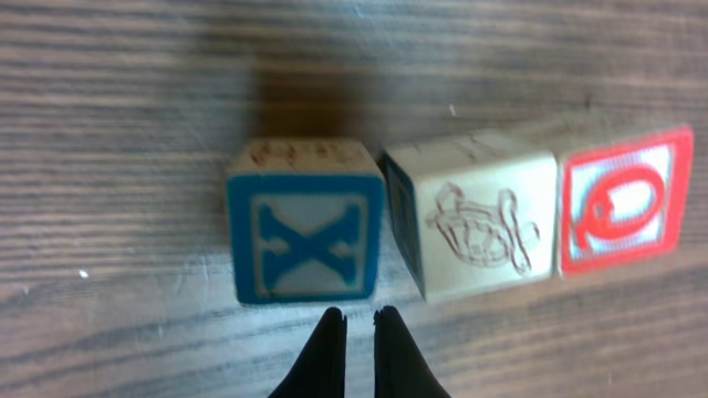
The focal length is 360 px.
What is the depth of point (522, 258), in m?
0.08
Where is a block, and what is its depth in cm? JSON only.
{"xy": [305, 191], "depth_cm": 6.7}
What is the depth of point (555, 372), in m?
0.14
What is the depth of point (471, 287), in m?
0.08
